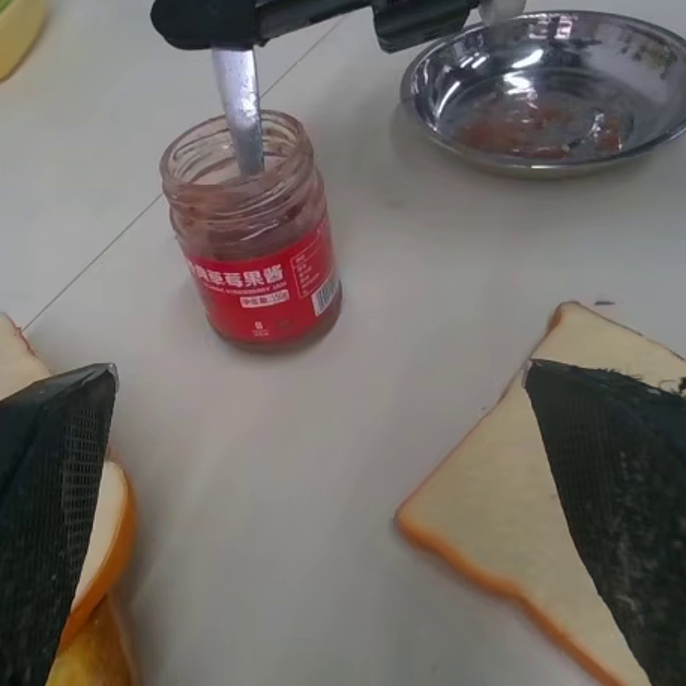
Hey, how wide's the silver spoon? approx. 0.5 inches
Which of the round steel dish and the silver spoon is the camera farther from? the round steel dish
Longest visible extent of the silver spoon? approx. 1.6 inches
